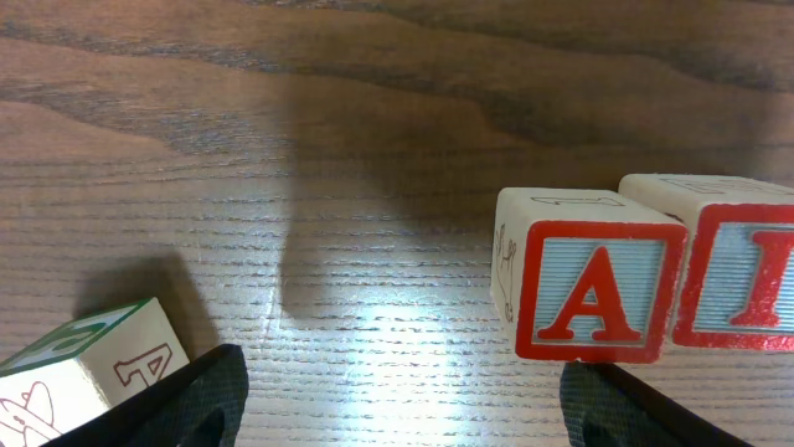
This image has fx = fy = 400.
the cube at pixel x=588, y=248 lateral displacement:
0.036 metres right.
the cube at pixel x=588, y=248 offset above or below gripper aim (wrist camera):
0.035 metres up.
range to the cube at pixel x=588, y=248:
0.074 metres.
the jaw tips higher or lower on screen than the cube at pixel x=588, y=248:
Lower.
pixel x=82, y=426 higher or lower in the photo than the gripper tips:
Lower.
